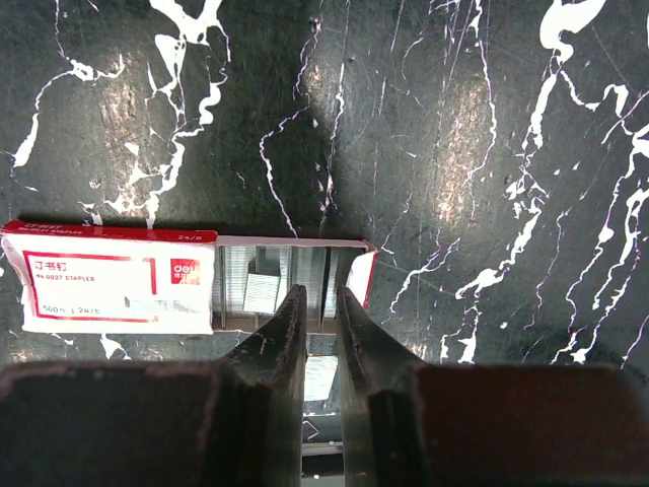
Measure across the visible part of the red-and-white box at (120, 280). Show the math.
Real span ~ 6.3 cm
Edges: (19, 275), (211, 285)
Span in the image = sqrt((211 - 19)**2 + (285 - 275)**2) = 192 px
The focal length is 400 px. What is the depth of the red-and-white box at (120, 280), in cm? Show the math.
Depth = focal length * real span / span in the image = 400 * 6.3 / 192 = 13.1 cm
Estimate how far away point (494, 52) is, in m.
0.136
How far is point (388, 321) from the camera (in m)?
0.178
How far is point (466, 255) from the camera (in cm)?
16.9
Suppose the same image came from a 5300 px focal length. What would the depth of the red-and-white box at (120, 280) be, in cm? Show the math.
Depth = focal length * real span / span in the image = 5300 * 6.3 / 192 = 173.9 cm
